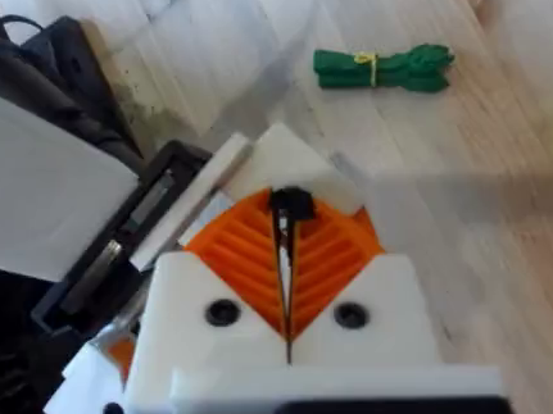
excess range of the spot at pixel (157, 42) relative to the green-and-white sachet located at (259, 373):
not visible
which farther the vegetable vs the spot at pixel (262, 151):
the vegetable
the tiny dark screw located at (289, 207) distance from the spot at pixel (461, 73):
24 cm
